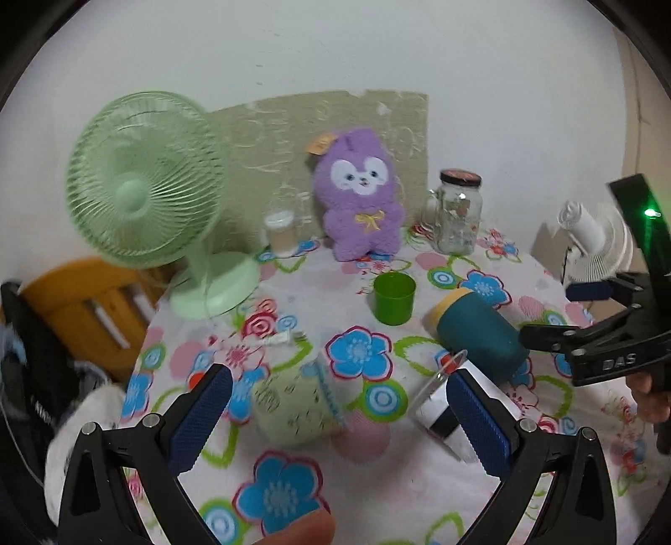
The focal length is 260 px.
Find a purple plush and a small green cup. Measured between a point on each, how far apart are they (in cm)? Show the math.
Purple plush: pixel (355, 178), depth ≈ 37.2 cm
Small green cup: pixel (394, 288), depth ≈ 32.7 cm
Difference in the image plane ≈ 17.7 cm
Depth difference = 37.2 - 32.7 = 4.5 cm
Total distance = √(difference in the image plane² + depth difference²) = √(17.7² + 4.5²) = 18.3 cm
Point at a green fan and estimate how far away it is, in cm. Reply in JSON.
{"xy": [147, 177], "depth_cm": 18.7}
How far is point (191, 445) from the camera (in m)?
0.066
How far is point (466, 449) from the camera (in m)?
0.161
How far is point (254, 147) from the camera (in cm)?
37.7
